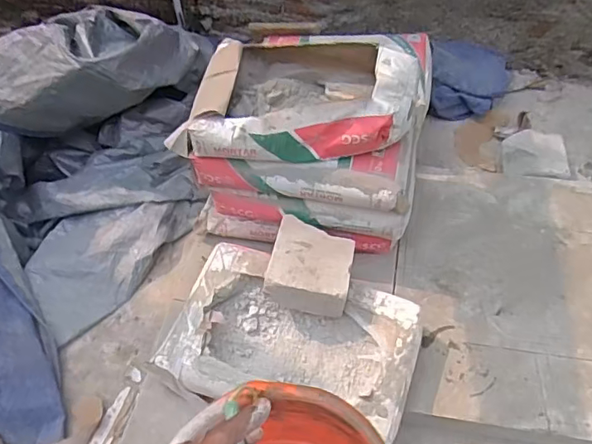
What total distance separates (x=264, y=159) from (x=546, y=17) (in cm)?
127.3

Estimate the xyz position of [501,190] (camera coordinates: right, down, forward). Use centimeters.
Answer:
(64.2, -10.0, 165.1)

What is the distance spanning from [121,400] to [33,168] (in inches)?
36.81

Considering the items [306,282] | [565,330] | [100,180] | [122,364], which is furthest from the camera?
[100,180]

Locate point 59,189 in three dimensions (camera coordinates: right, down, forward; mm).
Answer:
(-826, -114, 1843)

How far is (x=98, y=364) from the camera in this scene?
1548 millimetres

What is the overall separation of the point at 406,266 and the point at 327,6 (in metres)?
1.12

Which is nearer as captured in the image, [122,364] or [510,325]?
[510,325]

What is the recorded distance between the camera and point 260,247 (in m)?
1.52

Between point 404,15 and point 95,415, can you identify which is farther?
point 404,15

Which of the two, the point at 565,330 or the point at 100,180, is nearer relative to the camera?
the point at 565,330

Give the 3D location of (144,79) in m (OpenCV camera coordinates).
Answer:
(-0.477, -0.447, 1.664)

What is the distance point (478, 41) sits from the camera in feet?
6.60

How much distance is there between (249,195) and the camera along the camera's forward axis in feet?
4.73

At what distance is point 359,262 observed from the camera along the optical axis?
4.932 ft

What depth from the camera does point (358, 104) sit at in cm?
122.7

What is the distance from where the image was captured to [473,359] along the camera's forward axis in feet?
4.39

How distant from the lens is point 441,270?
1.50m

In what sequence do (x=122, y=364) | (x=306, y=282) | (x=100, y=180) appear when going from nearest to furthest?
(x=306, y=282), (x=122, y=364), (x=100, y=180)

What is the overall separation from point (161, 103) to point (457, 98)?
106.0cm

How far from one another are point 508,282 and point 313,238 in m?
0.58

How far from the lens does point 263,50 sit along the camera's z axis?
1.52 meters

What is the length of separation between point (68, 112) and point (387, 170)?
1117mm
